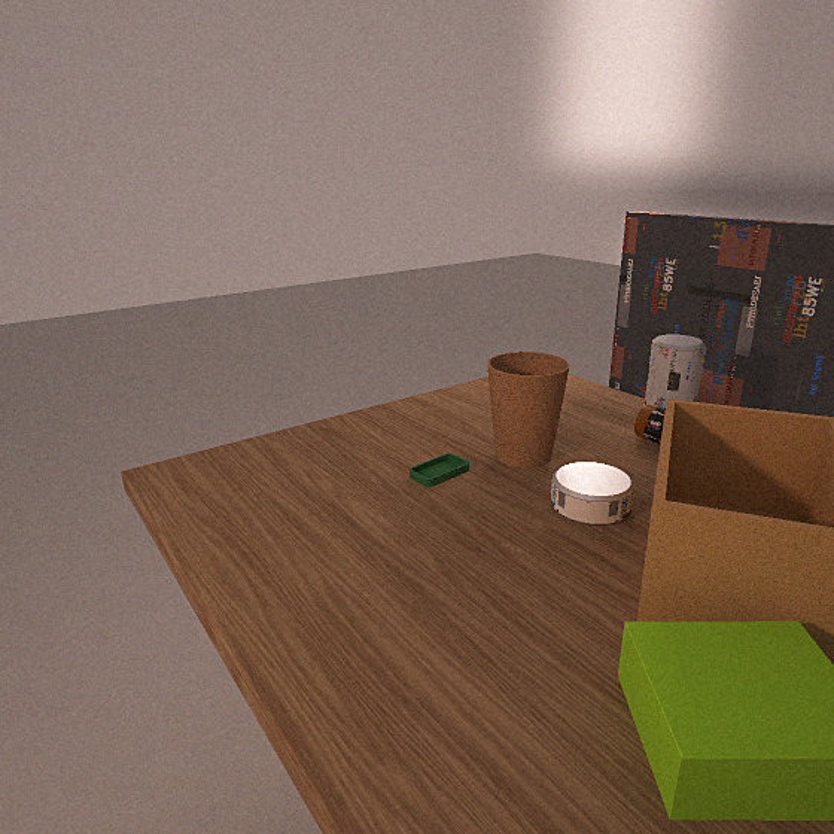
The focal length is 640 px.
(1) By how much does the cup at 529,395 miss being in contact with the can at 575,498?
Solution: 58 mm
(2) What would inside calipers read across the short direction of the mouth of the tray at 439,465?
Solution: 34 mm
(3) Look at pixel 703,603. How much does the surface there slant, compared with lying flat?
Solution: 90 deg
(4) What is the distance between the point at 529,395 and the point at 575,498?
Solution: 139 mm
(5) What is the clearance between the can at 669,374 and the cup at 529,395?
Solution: 152 mm
